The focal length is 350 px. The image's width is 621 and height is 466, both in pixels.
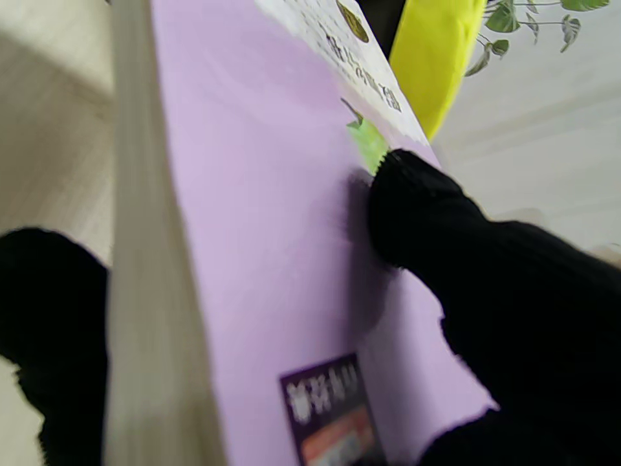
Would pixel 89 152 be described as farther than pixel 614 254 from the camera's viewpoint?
No

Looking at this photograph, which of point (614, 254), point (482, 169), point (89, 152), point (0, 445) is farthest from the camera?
point (482, 169)

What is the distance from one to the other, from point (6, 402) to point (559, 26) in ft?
3.417

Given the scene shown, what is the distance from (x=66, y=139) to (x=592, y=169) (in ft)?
2.286

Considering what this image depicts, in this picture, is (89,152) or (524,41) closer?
(89,152)

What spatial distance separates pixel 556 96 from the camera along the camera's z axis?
66.1 centimetres

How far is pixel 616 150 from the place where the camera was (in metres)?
0.546

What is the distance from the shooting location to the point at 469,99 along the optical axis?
78.9 centimetres

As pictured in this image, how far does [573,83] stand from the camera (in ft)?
2.145

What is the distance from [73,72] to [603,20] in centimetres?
94.9

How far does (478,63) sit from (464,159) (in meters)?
0.294

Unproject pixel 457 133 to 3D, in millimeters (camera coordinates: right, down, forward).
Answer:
(326, -221, 761)

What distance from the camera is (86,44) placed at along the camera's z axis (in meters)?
0.209

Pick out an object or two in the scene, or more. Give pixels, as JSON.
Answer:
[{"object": "purple cover", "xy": [270, 213]}]

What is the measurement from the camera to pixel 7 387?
14.9cm

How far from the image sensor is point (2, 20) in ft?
0.570

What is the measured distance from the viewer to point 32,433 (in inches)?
5.99

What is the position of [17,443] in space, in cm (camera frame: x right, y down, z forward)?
(-12.0, 8.6, 15.0)
